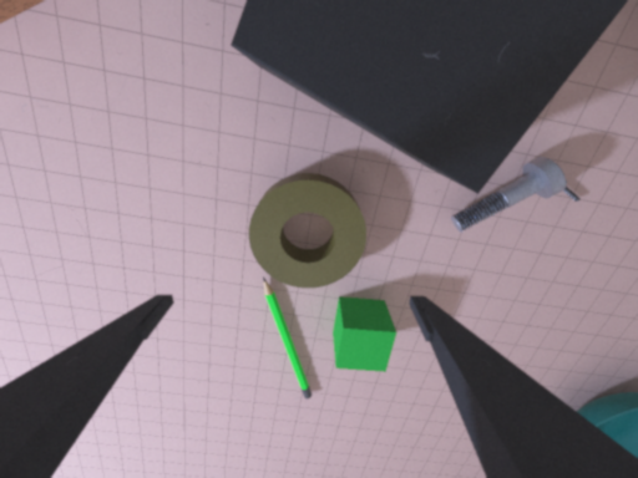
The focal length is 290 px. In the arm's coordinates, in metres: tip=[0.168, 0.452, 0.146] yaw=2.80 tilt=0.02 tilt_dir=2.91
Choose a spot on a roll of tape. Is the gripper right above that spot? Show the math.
Roll of tape: pixel (300, 259)
Where the gripper would land: (300, 219)
Gap right in the picture ≈ 0.001 m
Gap up in the picture ≈ -0.020 m
Picture right, in the arm's axes = (cos(yaw), sin(yaw)) = (cos(2.80), sin(2.80)) = (-0.942, 0.335)
Picture up, in the arm's axes = (-sin(yaw), cos(yaw)) = (-0.335, -0.942)
Move = gap right * picture right + gap up * picture up = 0.001 * (-0.942, 0.335) + (-0.020) * (-0.335, -0.942) = (0.006, 0.019) m
New position = tip + move = (0.168, 0.452) + (0.006, 0.019) = (0.174, 0.471) m
Distance to move = sqrt(0.006^2 + 0.019^2) = 0.01992 m
Lined up (within 0.02 m)? 0.01992 < 0.02, so yes
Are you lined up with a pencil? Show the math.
Pencil: pixel (287, 339)
Where the gripper would land: (300, 219)
Gap right in the picture ≈ -0.011 m
Gap up in the picture ≈ -0.091 m
Picture right, in the arm's axes = (cos(yaw), sin(yaw)) = (cos(2.80), sin(2.80)) = (-0.942, 0.335)
Picture up, in the arm's axes = (-sin(yaw), cos(yaw)) = (-0.335, -0.942)
Move = gap right * picture right + gap up * picture up = -0.011 * (-0.942, 0.335) + (-0.091) * (-0.335, -0.942) = (0.041, 0.082) m
New position = tip + move = (0.168, 0.452) + (0.041, 0.082) = (0.209, 0.534) m
Distance to move = sqrt(0.041^2 + 0.082^2) = 0.092 m
Lined up (within 0.02 m)? 0.092 >= 0.02, so no
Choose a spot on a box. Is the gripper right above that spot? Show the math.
Box: pixel (429, 67)
Where the gripper would land: (300, 219)
Gap right in the picture ≈ 0.048 m
Gap up in the picture ≈ 0.077 m
Picture right, in the arm's axes = (cos(yaw), sin(yaw)) = (cos(2.80), sin(2.80)) = (-0.942, 0.335)
Picture up, in the arm's axes = (-sin(yaw), cos(yaw)) = (-0.335, -0.942)
Move = gap right * picture right + gap up * picture up = 0.048 * (-0.942, 0.335) + 0.077 * (-0.335, -0.942) = (-0.071, -0.056) m
New position = tip + move = (0.168, 0.452) + (-0.071, -0.056) = (0.097, 0.396) m
Distance to move = sqrt((-0.071)^2 + (-0.056)^2) = 0.090 m
Lined up (within 0.02 m)? 0.090 >= 0.02, so no
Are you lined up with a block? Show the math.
Block: pixel (363, 334)
Where the gripper would land: (300, 219)
Gap right in the picture ≈ 0.038 m
Gap up in the picture ≈ -0.063 m
Picture right, in the arm's axes = (cos(yaw), sin(yaw)) = (cos(2.80), sin(2.80)) = (-0.942, 0.335)
Picture up, in the arm's axes = (-sin(yaw), cos(yaw)) = (-0.335, -0.942)
Move = gap right * picture right + gap up * picture up = 0.038 * (-0.942, 0.335) + (-0.063) * (-0.335, -0.942) = (-0.015, 0.072) m
New position = tip + move = (0.168, 0.452) + (-0.015, 0.072) = (0.153, 0.524) m
Distance to move = sqrt((-0.015)^2 + 0.072^2) = 0.074 m
Lined up (within 0.02 m)? 0.074 >= 0.02, so no
